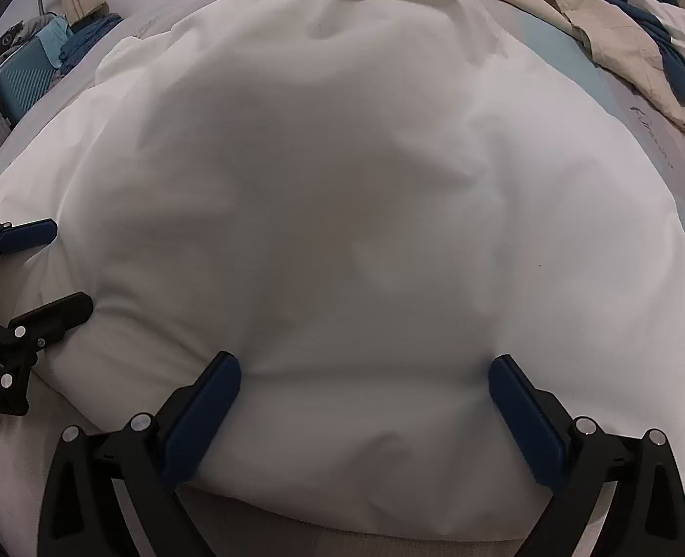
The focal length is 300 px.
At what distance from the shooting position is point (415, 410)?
0.100 meters

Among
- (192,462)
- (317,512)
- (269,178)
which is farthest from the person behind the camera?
(269,178)

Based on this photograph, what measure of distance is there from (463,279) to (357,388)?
5.8cm

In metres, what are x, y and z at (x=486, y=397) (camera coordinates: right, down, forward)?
(0.055, 0.047, 0.102)

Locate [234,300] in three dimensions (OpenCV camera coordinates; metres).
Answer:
(-0.042, 0.008, 0.110)

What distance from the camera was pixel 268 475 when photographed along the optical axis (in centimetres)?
9.1

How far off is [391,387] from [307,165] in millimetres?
96

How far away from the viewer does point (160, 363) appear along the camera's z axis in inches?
3.88

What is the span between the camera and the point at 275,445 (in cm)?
9.5

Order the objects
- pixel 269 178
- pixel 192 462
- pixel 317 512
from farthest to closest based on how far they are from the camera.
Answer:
pixel 269 178
pixel 317 512
pixel 192 462

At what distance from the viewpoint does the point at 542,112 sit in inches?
5.63

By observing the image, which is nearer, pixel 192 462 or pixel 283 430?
pixel 192 462

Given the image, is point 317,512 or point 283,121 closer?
point 317,512

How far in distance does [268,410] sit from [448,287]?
0.081m

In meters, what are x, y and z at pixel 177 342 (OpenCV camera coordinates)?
(-0.065, 0.024, 0.103)

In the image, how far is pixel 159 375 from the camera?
9.6cm

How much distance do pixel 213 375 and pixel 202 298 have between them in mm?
34

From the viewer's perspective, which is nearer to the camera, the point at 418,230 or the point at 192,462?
the point at 192,462

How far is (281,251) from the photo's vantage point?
0.378ft

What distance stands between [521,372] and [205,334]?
0.380ft

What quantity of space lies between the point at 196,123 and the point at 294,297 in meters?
0.108

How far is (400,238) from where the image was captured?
116 mm

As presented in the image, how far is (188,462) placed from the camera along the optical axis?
0.064 metres
